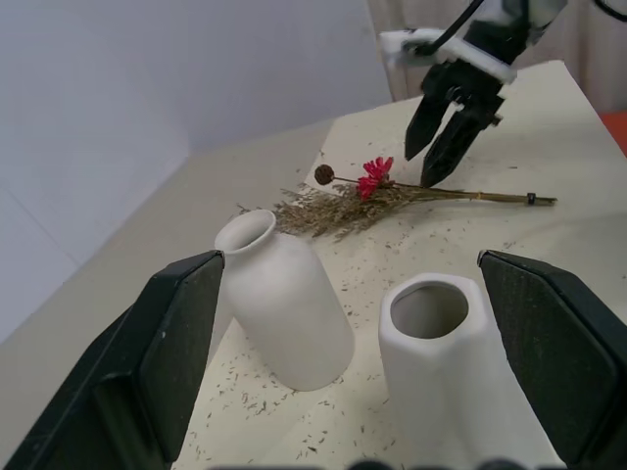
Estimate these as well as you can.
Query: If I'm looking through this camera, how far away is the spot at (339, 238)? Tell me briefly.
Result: The spot at (339, 238) appears at a camera distance of 0.452 m.
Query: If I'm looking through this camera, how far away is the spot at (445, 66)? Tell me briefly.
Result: The spot at (445, 66) appears at a camera distance of 0.336 m.
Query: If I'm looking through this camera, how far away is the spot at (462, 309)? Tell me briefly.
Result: The spot at (462, 309) appears at a camera distance of 0.153 m.
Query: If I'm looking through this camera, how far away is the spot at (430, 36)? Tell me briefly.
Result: The spot at (430, 36) appears at a camera distance of 0.328 m.
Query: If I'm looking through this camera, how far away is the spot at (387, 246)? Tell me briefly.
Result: The spot at (387, 246) appears at a camera distance of 0.410 m.
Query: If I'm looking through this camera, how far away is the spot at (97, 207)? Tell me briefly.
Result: The spot at (97, 207) appears at a camera distance of 0.705 m.
